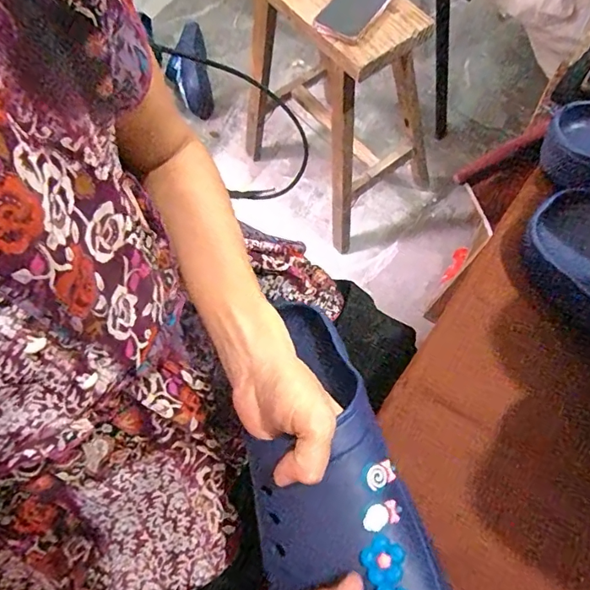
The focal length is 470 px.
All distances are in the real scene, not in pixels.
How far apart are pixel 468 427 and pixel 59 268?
0.314m

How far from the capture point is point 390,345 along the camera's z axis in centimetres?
50.1

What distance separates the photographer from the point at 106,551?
414 millimetres

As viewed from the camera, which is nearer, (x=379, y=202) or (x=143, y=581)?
(x=143, y=581)

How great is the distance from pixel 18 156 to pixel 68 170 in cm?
3.1

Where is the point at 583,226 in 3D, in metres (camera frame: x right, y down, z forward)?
(0.255, -0.060, 0.398)

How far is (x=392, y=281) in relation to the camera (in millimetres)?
1180

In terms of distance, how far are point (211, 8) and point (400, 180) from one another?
0.929 metres

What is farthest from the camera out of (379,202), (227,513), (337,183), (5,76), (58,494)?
(379,202)

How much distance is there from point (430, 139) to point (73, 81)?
1.169m

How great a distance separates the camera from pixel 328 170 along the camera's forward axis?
121.1 centimetres

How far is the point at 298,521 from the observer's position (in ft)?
0.982

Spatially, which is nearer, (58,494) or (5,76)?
(5,76)

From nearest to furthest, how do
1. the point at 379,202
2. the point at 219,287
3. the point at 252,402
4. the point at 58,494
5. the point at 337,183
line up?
the point at 252,402, the point at 219,287, the point at 58,494, the point at 337,183, the point at 379,202

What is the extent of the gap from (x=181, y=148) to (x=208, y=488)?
0.295 meters

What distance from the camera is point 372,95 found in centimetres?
143.2

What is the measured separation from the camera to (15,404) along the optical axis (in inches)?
12.50

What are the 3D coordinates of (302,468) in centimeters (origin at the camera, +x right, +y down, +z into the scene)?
(0.5, 9.8, 26.9)

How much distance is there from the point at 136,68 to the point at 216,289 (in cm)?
15.2

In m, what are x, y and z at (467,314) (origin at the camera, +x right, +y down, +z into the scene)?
(0.151, 0.017, 0.404)

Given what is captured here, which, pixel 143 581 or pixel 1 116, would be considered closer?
pixel 1 116

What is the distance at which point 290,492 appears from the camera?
0.303 metres

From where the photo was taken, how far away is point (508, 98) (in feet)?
4.342
